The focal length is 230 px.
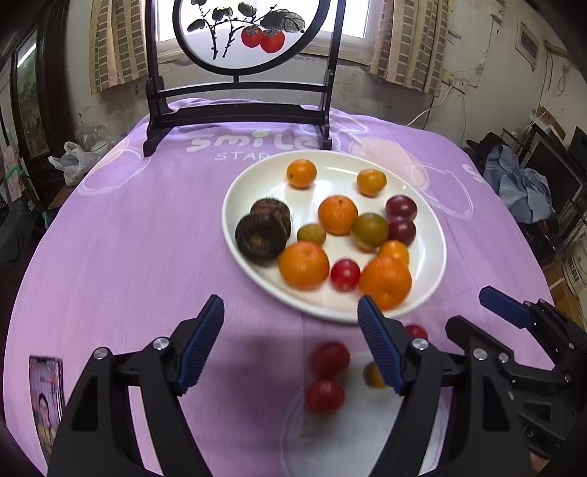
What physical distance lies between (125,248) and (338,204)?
249 millimetres

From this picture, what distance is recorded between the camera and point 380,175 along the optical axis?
0.279 meters

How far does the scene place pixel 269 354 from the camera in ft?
0.553

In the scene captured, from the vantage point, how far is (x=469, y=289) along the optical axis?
8.59 inches

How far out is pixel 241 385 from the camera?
15.0cm

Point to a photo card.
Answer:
[46,396]

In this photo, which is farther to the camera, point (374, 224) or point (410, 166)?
point (410, 166)

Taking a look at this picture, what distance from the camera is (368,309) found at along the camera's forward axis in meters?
0.102

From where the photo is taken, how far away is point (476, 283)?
0.223 m

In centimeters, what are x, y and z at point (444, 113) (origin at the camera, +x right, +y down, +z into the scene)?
(81.6, -67.8, 84.1)

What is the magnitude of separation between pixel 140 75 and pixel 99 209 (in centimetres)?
88.5

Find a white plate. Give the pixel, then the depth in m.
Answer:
(433, 235), 0.236 m

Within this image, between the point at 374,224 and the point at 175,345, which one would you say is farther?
the point at 374,224

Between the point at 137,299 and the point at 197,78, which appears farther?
the point at 197,78

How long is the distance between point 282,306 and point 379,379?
4.17 inches

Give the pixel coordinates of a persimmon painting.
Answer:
[249, 35]

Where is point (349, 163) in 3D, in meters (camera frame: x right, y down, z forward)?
(0.089, -0.117, 0.316)

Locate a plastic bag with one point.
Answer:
[73,161]

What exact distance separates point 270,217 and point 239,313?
0.291 ft

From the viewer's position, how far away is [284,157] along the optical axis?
303mm

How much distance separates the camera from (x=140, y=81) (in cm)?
70.8
